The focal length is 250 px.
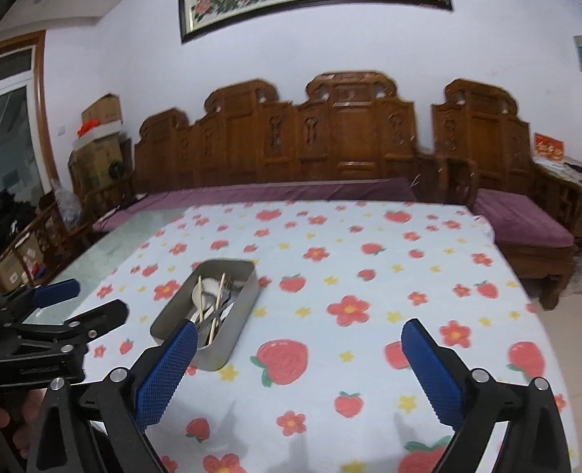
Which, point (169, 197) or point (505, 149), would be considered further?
point (169, 197)

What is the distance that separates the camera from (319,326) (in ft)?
1.20

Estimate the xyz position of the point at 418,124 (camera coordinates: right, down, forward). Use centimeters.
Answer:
(72.0, -65.7, 121.7)

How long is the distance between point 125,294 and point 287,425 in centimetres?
47.8

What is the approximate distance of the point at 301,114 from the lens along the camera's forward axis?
1353 millimetres

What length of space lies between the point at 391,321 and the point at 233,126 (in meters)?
1.51

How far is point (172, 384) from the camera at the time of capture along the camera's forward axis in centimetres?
8.1

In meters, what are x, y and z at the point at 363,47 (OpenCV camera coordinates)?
(0.397, -1.097, 1.103)

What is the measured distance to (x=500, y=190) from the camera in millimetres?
1067

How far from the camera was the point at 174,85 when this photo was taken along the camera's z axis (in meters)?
1.49

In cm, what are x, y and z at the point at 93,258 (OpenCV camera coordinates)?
(-71.7, 6.5, 70.2)

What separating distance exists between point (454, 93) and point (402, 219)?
1056 mm

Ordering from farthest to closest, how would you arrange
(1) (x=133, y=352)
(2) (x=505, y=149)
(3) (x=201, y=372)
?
(2) (x=505, y=149)
(1) (x=133, y=352)
(3) (x=201, y=372)

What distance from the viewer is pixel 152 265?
1.944 ft

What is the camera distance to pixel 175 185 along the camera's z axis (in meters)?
1.73

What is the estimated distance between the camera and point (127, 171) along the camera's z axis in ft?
5.86

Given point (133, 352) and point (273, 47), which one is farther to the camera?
point (273, 47)

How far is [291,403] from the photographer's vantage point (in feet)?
0.85

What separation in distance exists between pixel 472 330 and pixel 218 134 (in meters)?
1.67

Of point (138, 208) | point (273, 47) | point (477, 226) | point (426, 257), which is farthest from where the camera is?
point (138, 208)

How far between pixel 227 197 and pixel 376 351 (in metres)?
1.20

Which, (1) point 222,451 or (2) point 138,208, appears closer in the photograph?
(1) point 222,451

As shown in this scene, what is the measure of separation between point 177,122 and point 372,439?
6.530ft
